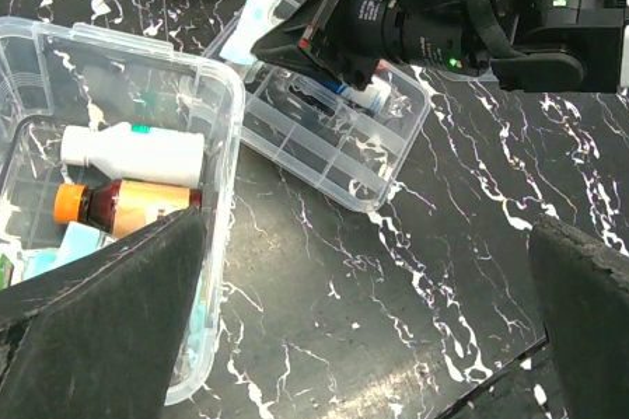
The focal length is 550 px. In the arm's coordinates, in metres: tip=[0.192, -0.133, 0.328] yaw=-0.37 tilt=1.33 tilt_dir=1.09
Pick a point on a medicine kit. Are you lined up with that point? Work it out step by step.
Medicine kit: pixel (13, 177)
Where the gripper would land if lowered vertically: (199, 340)
Error right in the image ≈ -0.151 m
Error up in the image ≈ 0.109 m
Image right, in the arm's axes = (cos(yaw), sin(yaw)) = (cos(-0.37), sin(-0.37)) = (0.932, -0.362)
Image up, in the arm's axes = (-sin(yaw), cos(yaw)) = (0.362, 0.932)
Move = error right * image right + error up * image up = -0.151 * (0.932, -0.362) + 0.109 * (0.362, 0.932) = (-0.101, 0.156) m
Goal = tip + move = (0.192, -0.133) + (-0.101, 0.156) = (0.091, 0.023) m
Distance to move = sqrt((-0.101)^2 + 0.156^2) = 0.186 m
Lined up (within 0.02 m)? 0.186 >= 0.02, so no
